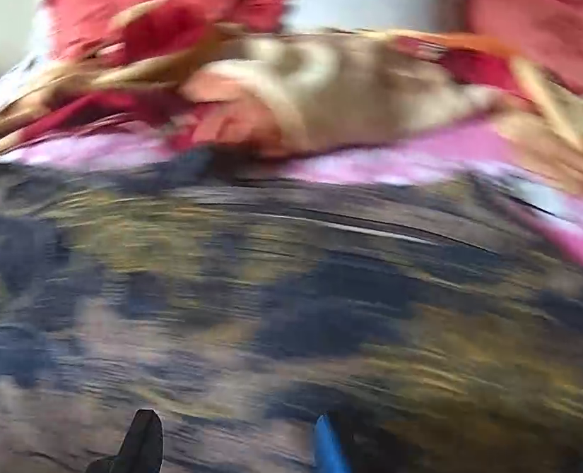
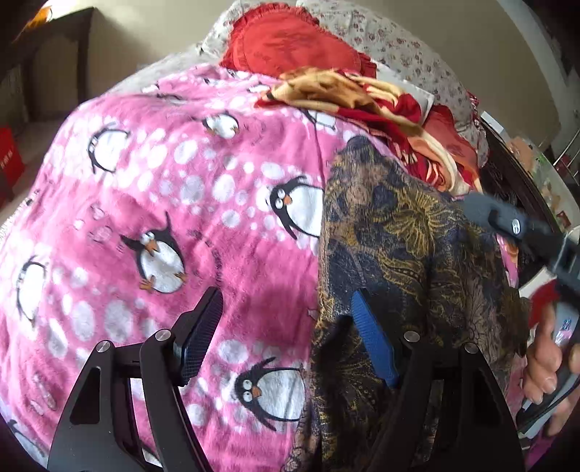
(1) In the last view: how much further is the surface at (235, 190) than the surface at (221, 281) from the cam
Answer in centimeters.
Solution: 2.2
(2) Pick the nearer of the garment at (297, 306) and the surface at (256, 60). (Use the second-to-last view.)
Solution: garment at (297, 306)
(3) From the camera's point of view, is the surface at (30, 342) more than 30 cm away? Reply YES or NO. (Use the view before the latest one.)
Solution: NO.
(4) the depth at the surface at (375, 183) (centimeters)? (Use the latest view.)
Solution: 17.2
